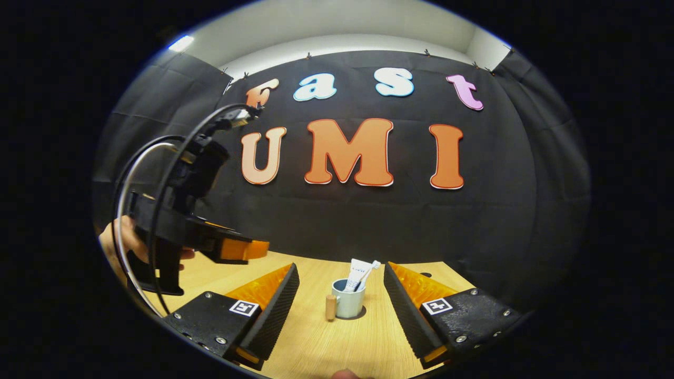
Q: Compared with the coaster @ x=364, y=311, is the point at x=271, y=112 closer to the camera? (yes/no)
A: No
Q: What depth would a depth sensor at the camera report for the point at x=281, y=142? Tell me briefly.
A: That's 69.2 centimetres.
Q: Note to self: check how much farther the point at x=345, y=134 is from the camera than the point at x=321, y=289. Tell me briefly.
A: by 16.5 centimetres
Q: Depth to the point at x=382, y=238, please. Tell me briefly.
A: Looks like 63.3 centimetres.
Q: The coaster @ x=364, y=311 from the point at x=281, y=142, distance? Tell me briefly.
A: Estimated: 78.0 centimetres.
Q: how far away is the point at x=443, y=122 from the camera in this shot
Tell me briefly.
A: It's 52.7 centimetres away.
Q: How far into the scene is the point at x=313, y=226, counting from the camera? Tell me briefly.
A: Approximately 68.9 centimetres.
